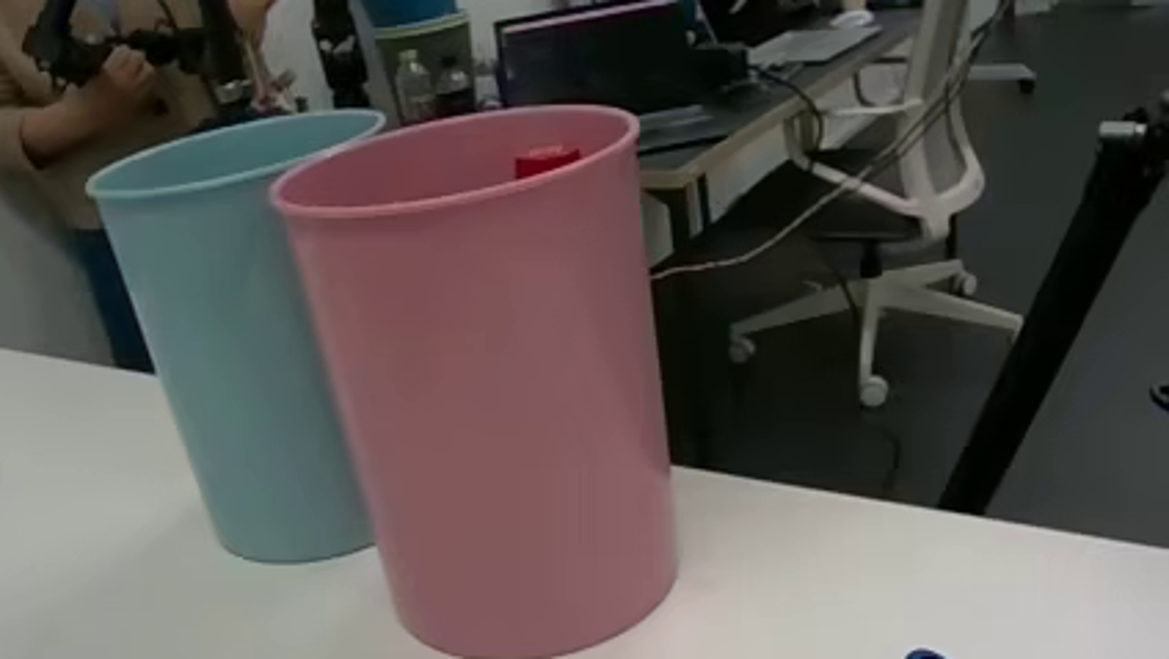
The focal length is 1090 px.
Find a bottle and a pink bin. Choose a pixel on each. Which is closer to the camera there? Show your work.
Bottle: at (412, 89), depth ≈ 167.7 cm
Pink bin: at (500, 401), depth ≈ 43.9 cm
Comparison: 43.9 < 167.7
Closer to the camera: pink bin
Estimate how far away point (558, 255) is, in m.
0.421
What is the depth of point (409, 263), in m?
0.414
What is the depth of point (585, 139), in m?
0.508
